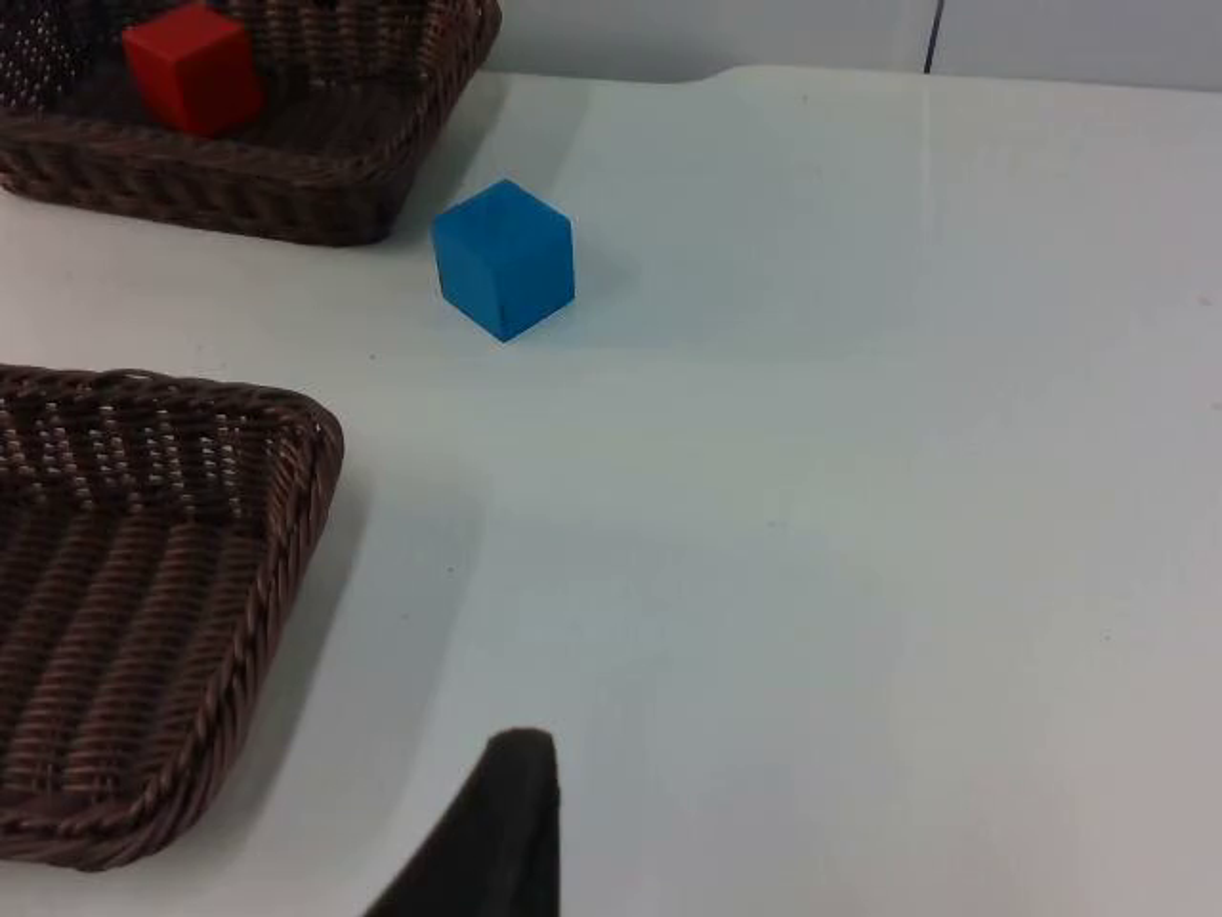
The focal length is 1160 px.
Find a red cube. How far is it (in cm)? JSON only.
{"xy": [188, 58], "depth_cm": 61.9}
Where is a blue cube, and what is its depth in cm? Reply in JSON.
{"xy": [503, 243], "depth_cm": 54.5}
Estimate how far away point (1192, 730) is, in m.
0.428
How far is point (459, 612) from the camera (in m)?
0.468
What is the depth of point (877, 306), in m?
0.587
